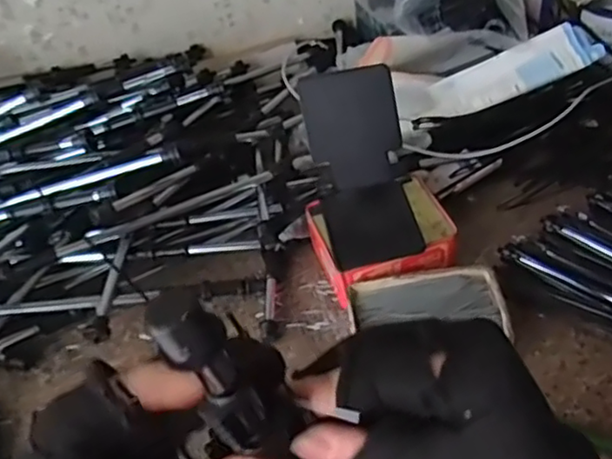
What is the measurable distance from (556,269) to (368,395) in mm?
389

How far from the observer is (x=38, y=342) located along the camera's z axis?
0.608 meters

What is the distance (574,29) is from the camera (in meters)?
0.686

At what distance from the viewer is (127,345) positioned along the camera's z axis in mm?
593

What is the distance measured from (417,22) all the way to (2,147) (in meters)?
0.446

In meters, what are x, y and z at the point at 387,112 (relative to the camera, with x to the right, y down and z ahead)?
(0.073, -0.099, 0.535)

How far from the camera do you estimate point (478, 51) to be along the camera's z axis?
2.584 ft

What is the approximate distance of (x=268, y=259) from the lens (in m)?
0.620

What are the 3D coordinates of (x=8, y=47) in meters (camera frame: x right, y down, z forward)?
(-0.308, -0.195, 0.754)

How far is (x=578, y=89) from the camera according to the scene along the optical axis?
70.9 centimetres

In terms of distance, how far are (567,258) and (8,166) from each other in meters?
0.525

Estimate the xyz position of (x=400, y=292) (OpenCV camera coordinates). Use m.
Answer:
(0.085, 0.055, 0.537)

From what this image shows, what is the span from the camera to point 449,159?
0.664m

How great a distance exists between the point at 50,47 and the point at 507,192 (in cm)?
53.2

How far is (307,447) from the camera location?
0.224 meters

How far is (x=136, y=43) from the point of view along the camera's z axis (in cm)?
80.0
